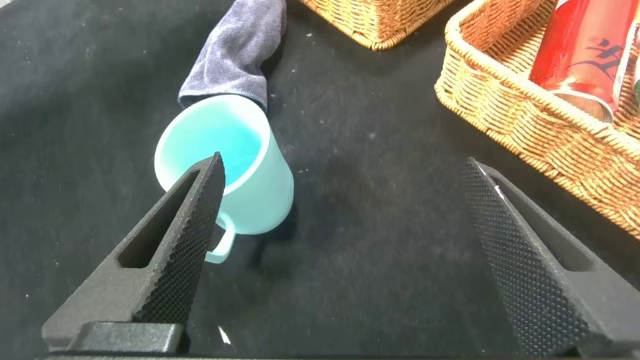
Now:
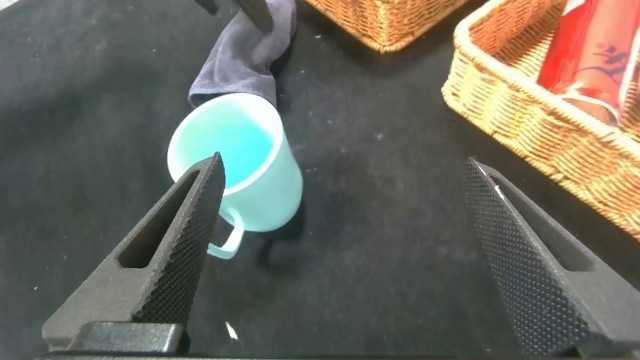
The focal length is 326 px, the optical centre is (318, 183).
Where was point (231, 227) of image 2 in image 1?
[222, 230]
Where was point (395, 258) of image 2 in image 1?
[389, 259]
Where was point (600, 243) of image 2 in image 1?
[596, 240]
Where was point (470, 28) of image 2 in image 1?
[461, 24]
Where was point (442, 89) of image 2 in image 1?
[435, 86]
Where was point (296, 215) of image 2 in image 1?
[288, 217]
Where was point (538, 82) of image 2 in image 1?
[530, 78]
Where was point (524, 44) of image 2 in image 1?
[518, 39]
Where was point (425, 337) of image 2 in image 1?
[419, 339]
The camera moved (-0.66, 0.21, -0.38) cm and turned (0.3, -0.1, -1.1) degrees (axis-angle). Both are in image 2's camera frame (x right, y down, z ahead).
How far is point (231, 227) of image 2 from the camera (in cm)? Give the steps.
In image 1: (222, 230)
Lens distortion: small
With the camera's turn undone = (222, 230) rotated by (-0.3, 0.1, 1.1) degrees = (222, 230)
Parallax in x = 222 - 231 = -9 px, too small to triangulate
Depth: about 29.3 cm
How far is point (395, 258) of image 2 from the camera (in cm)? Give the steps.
In image 1: (389, 259)
Lens distortion: small
With the camera's turn undone = (389, 259) rotated by (-0.3, 0.1, 1.1) degrees = (388, 262)
Parallax in x = 388 - 395 = -7 px, too small to triangulate
Depth: about 25.1 cm
